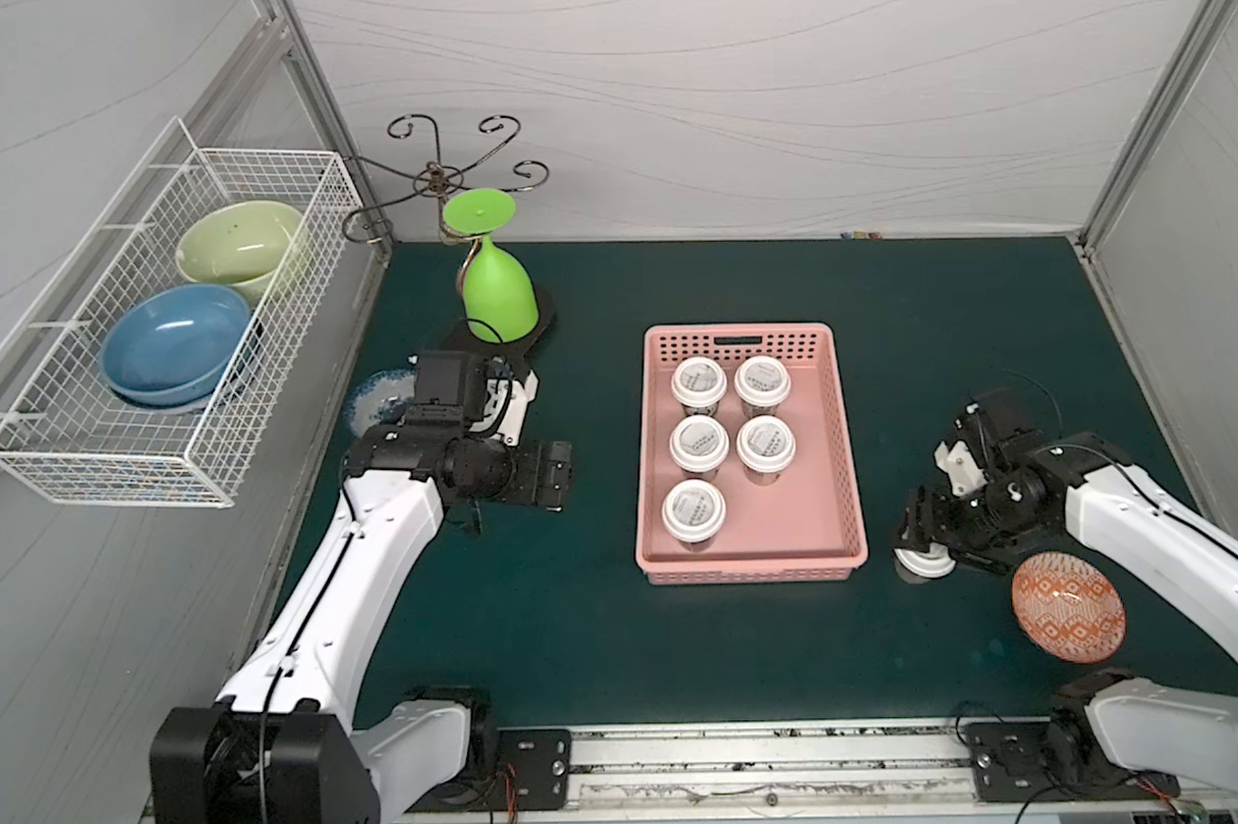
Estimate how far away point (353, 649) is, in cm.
45.4
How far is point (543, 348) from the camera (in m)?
1.102
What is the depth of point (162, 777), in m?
0.389
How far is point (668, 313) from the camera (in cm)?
111.9
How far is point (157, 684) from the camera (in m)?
0.741
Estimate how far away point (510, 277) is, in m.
0.856
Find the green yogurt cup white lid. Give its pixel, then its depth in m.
(698, 384), 0.982 m
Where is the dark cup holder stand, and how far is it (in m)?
(436, 179), 0.851 m
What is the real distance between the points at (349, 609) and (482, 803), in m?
0.400
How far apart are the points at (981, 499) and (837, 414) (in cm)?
24.1
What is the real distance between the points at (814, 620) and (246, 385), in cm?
63.0
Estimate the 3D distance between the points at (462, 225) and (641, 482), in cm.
35.3
